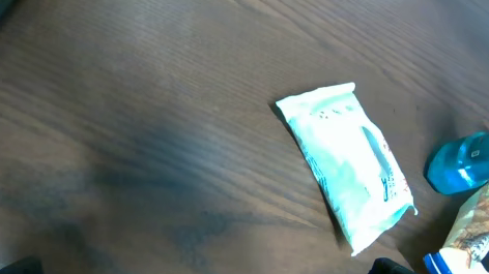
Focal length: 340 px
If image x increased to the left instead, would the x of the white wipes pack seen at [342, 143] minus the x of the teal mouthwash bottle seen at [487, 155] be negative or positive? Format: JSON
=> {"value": "positive"}
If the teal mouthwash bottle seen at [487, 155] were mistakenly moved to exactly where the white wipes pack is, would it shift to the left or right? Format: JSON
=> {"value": "left"}
